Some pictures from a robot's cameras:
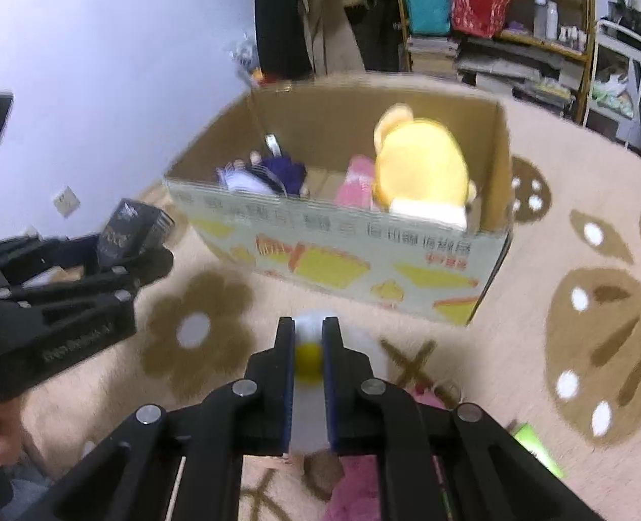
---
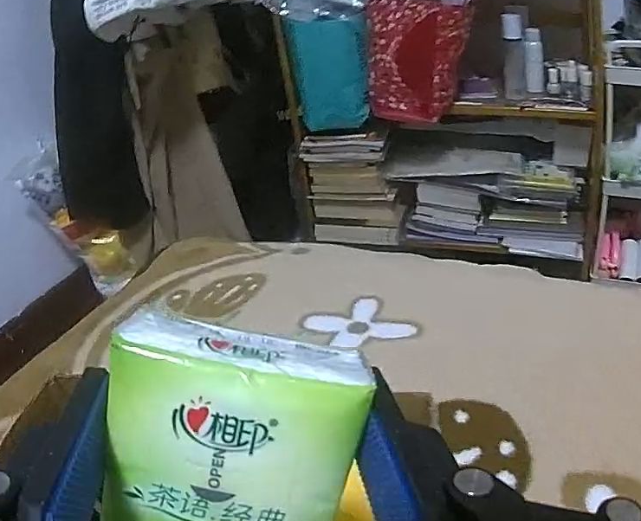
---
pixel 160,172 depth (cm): 120.9
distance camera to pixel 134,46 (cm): 102.4
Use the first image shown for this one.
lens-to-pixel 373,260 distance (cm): 19.2
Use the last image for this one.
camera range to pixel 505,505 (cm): 7.8
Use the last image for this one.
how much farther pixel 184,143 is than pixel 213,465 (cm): 108.2
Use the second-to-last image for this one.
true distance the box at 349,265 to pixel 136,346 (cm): 21.7
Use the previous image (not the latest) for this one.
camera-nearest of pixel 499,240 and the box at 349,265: pixel 499,240
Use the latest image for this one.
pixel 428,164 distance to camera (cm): 118.2
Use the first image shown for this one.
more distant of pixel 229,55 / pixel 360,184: pixel 229,55
